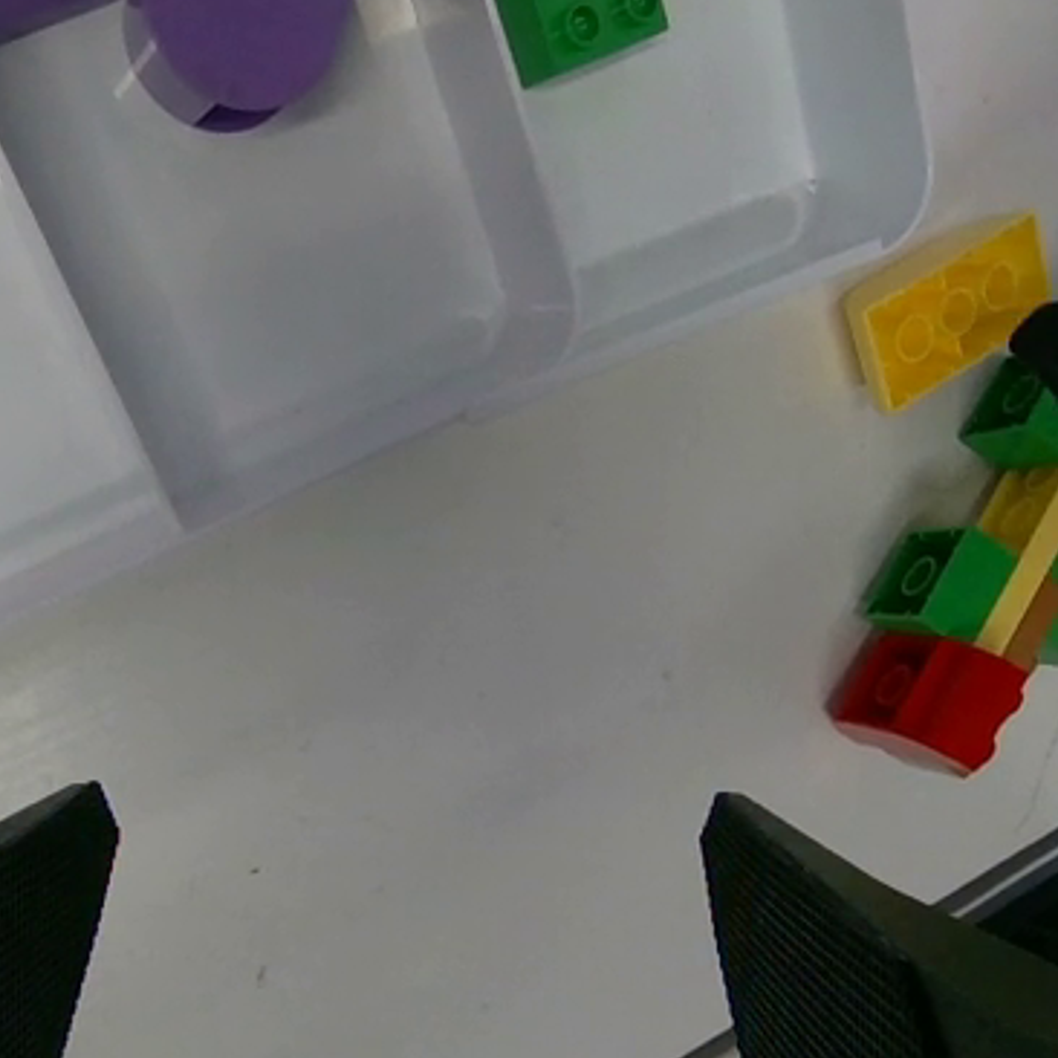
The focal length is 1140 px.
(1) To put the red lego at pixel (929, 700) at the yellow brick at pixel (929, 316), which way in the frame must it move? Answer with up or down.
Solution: up
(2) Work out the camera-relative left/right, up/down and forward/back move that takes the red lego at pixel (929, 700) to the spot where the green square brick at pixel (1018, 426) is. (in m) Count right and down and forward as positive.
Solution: (0.030, -0.080, 0.008)
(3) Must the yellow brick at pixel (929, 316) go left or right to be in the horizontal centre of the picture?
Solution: left
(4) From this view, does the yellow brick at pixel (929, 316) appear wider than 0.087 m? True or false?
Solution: False
